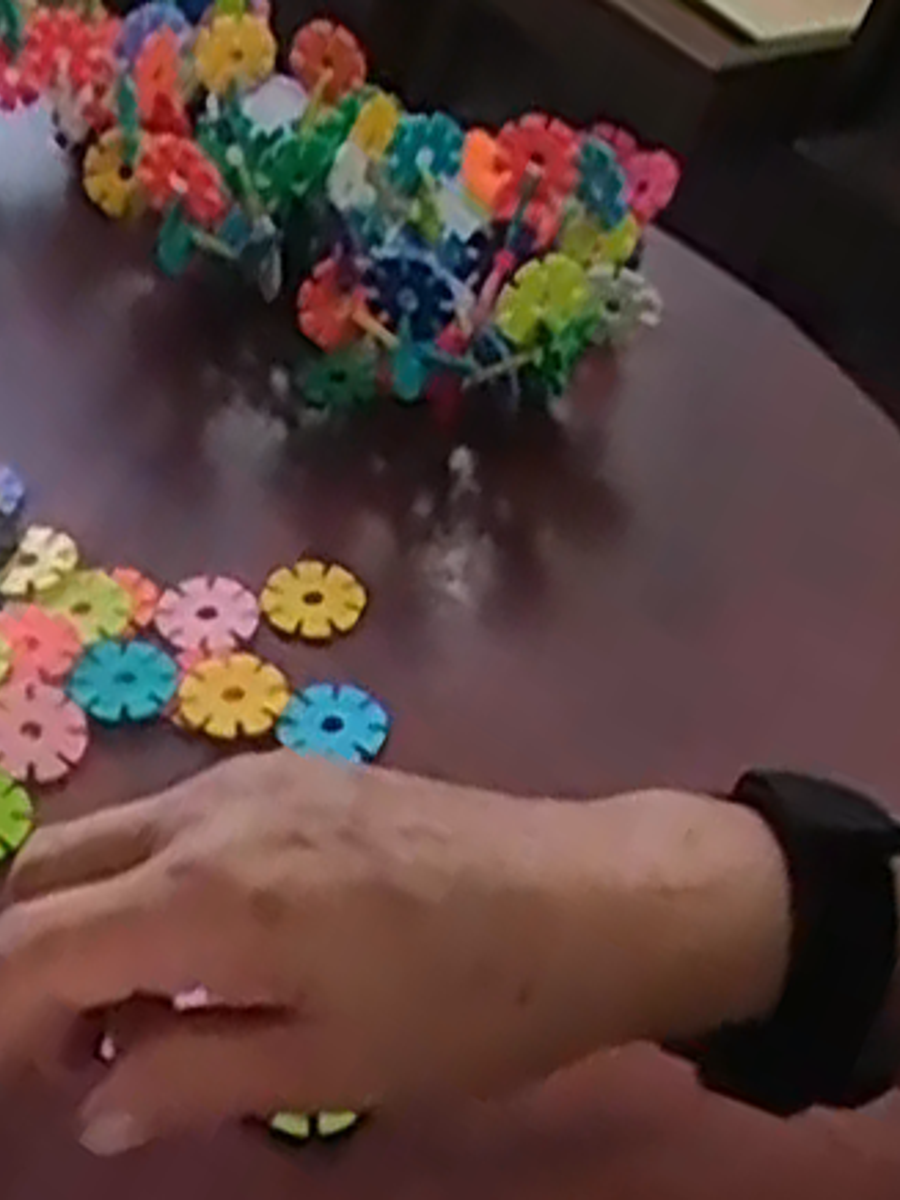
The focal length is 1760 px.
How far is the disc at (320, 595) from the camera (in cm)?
56.1
